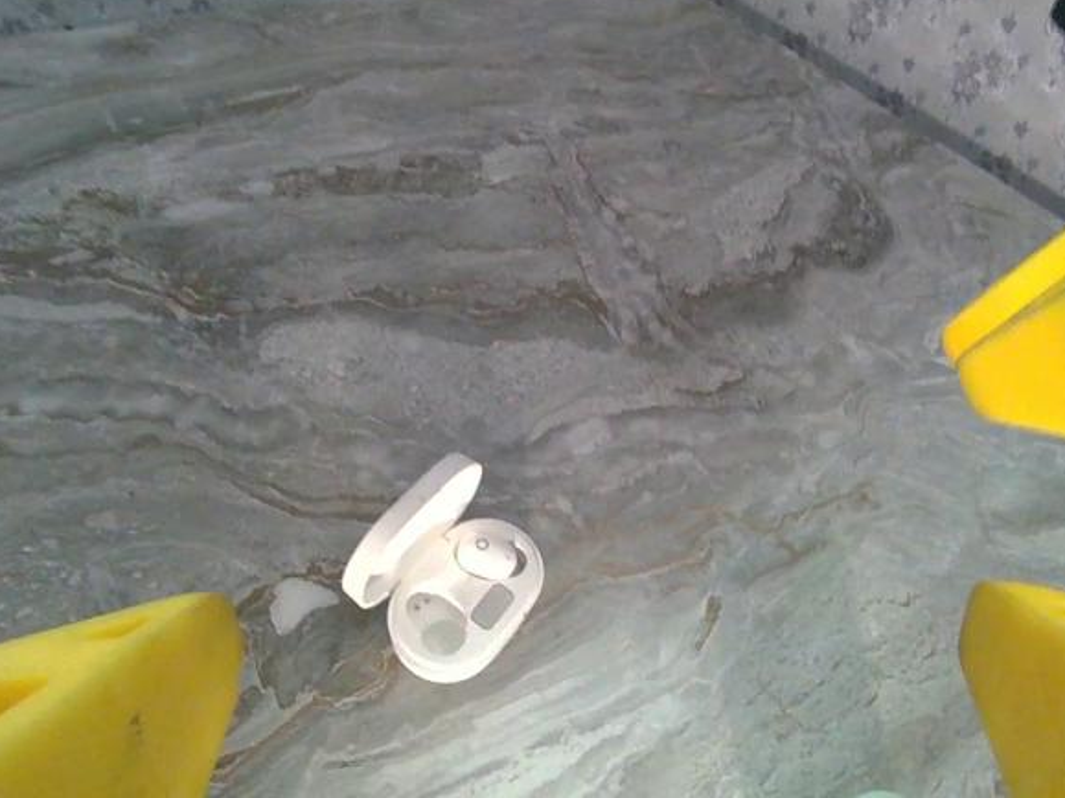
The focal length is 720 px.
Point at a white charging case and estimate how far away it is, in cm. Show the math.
Position in the image: (453, 618)
Endpoints: (390, 636), (503, 523)
Size in the image = sqrt((503 - 390)**2 + (636 - 523)**2) = 160 px
Physical size ~ 5.5 cm
Depth = focal length * physical size / size in the image = 720 * 5.5 / 160 = 24.8 cm
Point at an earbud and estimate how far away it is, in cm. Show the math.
Position in the image: (486, 558)
Endpoints: (457, 558), (519, 558)
Size in the image = 519 - 457 = 62 px
Physical size ~ 2.2 cm
Depth = focal length * physical size / size in the image = 720 * 2.2 / 62 = 25.5 cm
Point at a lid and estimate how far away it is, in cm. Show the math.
Position in the image: (440, 495)
Endpoints: (348, 595), (472, 461)
Size in the image = sqrt((472 - 348)**2 + (595 - 461)**2) = 183 px
Physical size ~ 5.5 cm
Depth = focal length * physical size / size in the image = 720 * 5.5 / 183 = 21.6 cm
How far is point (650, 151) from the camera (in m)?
0.489
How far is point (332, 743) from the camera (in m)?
0.222
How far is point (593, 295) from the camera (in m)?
0.382
